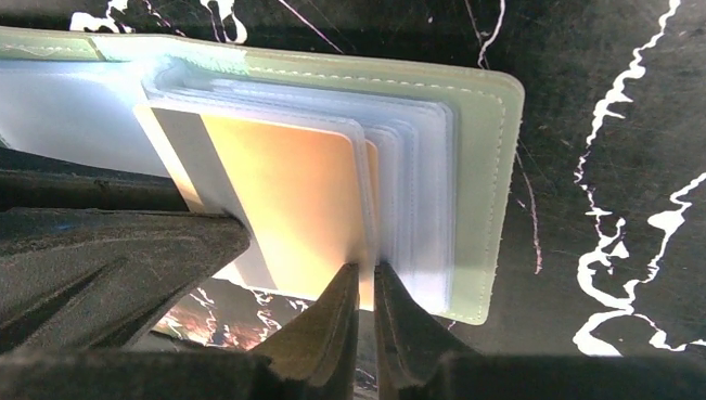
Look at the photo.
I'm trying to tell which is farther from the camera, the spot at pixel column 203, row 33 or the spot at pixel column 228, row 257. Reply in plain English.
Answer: Between the spot at pixel column 203, row 33 and the spot at pixel column 228, row 257, the more distant from the lens is the spot at pixel column 228, row 257.
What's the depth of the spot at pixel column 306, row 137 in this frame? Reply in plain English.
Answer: The camera sees the spot at pixel column 306, row 137 at a depth of 4.2 in.
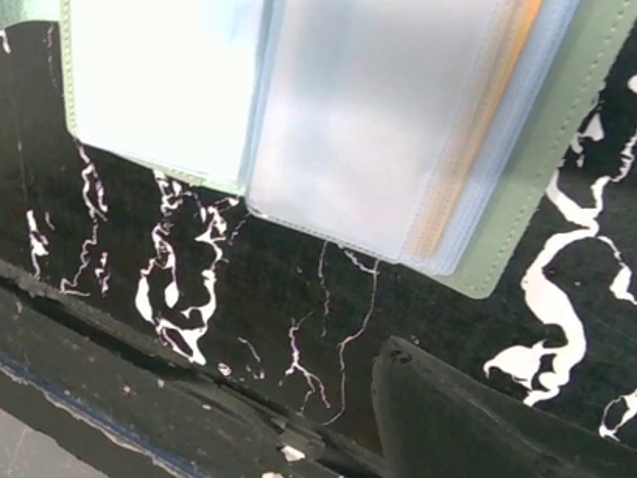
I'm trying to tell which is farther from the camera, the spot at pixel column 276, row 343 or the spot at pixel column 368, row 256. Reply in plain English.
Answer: Between the spot at pixel column 276, row 343 and the spot at pixel column 368, row 256, the more distant from the lens is the spot at pixel column 276, row 343.
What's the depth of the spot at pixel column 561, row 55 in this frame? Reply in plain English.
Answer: The camera sees the spot at pixel column 561, row 55 at a depth of 6.7 in.
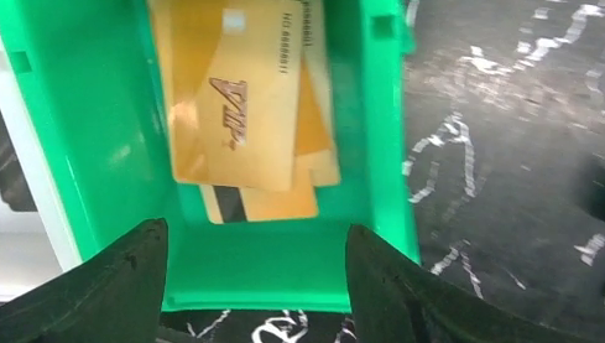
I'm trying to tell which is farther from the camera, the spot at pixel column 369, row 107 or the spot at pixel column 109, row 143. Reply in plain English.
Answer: Between the spot at pixel column 369, row 107 and the spot at pixel column 109, row 143, the more distant from the lens is the spot at pixel column 109, row 143.
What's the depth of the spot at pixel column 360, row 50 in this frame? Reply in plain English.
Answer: The camera sees the spot at pixel column 360, row 50 at a depth of 5.9 in.
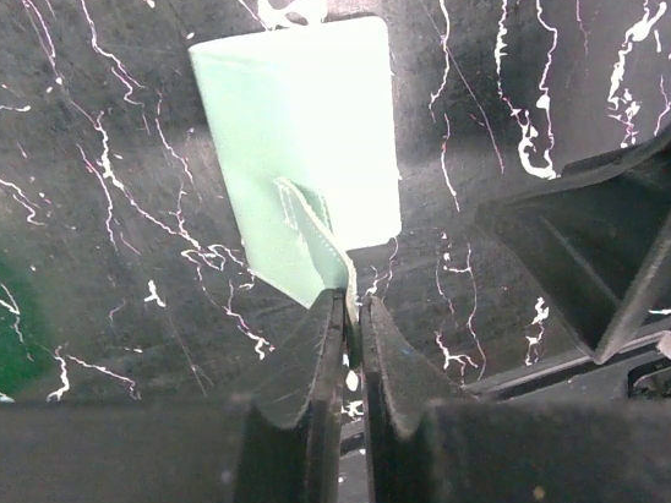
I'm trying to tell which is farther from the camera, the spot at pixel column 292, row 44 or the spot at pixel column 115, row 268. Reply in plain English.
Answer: Between the spot at pixel column 292, row 44 and the spot at pixel column 115, row 268, the more distant from the lens is the spot at pixel column 115, row 268.
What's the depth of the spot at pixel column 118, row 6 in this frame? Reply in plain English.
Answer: The camera sees the spot at pixel column 118, row 6 at a depth of 8.0 in.
